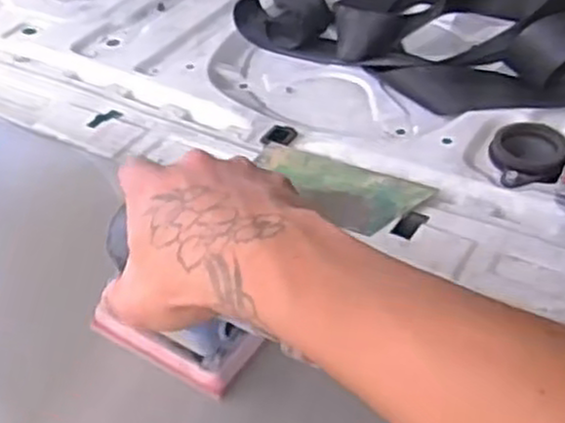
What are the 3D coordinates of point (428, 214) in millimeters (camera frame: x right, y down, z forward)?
(107, 3, 563)

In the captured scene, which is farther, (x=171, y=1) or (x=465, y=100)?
(x=171, y=1)

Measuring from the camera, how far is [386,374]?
0.256m

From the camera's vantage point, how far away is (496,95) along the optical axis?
662 mm

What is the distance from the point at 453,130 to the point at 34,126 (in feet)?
1.184

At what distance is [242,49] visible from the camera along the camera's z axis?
771mm

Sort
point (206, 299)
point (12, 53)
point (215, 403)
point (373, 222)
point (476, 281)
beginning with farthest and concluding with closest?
point (12, 53) > point (373, 222) > point (476, 281) > point (215, 403) > point (206, 299)

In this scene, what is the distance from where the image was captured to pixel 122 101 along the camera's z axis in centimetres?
71.0

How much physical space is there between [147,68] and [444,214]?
1.112ft

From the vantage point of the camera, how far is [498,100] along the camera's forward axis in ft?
2.162

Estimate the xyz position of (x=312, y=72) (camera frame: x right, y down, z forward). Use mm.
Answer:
(29, -133, 743)

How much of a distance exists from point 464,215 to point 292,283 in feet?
0.974

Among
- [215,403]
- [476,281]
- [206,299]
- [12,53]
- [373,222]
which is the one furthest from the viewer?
[12,53]

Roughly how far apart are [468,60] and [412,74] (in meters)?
0.051

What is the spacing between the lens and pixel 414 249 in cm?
52.8

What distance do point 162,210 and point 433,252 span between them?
23.2 centimetres

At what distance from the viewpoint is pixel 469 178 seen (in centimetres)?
58.5

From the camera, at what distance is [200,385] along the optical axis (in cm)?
41.8

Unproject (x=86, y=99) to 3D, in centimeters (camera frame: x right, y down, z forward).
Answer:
(-18.3, -10.4, 71.6)

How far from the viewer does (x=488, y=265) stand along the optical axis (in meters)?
0.516

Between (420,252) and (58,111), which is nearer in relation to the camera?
(420,252)

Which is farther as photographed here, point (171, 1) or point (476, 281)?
point (171, 1)

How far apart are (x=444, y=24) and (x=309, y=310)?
1.894 feet
